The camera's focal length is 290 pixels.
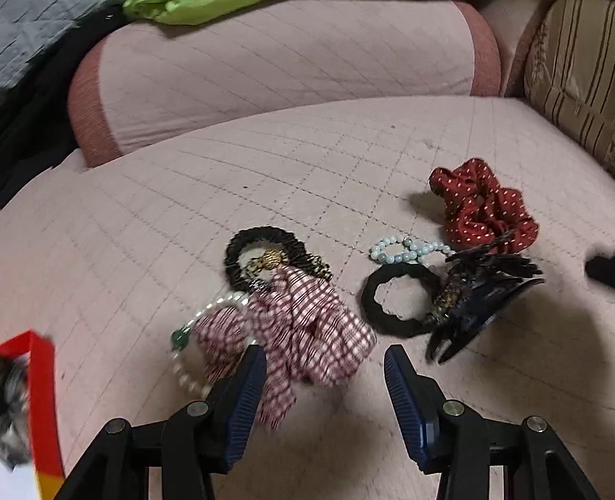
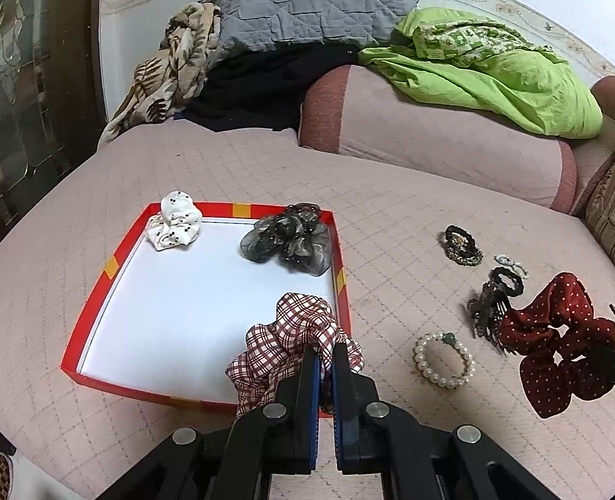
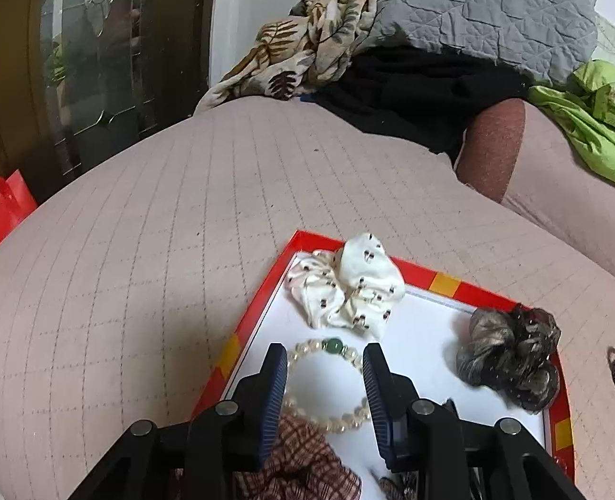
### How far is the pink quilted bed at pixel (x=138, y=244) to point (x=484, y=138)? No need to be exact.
587 millimetres

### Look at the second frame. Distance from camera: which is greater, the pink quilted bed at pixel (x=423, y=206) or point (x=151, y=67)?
Point (x=151, y=67)

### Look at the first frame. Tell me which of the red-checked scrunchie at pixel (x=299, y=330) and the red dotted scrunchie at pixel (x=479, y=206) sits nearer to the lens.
The red-checked scrunchie

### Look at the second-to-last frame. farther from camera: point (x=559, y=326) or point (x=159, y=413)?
Point (x=159, y=413)

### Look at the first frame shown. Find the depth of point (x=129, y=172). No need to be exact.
322 millimetres

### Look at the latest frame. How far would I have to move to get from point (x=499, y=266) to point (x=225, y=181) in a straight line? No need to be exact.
364 millimetres

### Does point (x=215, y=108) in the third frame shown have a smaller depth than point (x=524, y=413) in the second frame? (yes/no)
No

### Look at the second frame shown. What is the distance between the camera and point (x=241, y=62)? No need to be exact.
658 millimetres

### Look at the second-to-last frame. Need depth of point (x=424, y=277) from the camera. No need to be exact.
355 millimetres

